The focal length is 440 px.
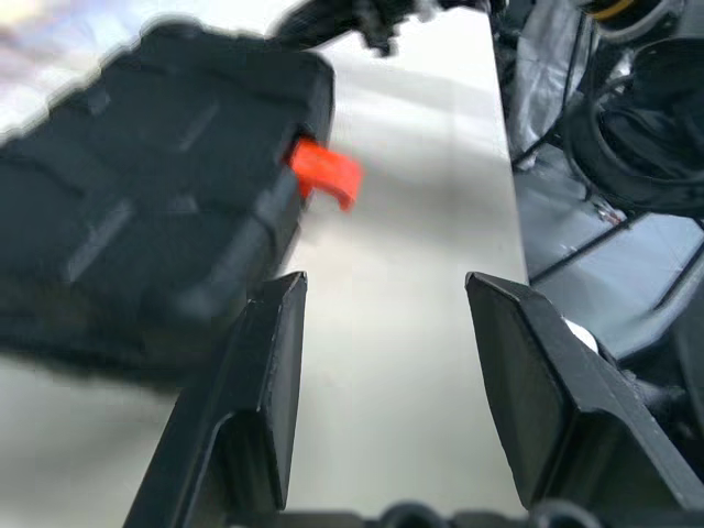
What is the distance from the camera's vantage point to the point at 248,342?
6.7 centimetres

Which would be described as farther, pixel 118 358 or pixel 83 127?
pixel 83 127

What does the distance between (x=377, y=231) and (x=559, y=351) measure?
0.213m

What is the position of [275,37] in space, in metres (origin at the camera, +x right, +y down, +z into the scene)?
(-0.054, -0.164, 0.309)

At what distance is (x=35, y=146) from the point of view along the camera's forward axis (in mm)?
185

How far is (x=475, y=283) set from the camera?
9.8cm

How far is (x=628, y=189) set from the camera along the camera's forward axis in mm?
1063

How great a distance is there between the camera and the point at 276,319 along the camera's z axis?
7.2 centimetres

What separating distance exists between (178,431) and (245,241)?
0.401 feet

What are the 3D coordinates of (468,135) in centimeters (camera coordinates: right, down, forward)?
(10.5, -11.7, 39.0)

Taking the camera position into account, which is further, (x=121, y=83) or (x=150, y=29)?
(x=150, y=29)

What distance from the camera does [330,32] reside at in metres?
0.304

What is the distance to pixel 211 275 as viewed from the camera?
0.525 feet

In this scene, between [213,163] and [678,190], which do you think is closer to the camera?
[213,163]

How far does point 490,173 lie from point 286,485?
0.331 metres

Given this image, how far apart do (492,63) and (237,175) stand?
0.440 meters

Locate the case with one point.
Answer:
(142, 221)

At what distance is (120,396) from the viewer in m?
0.175
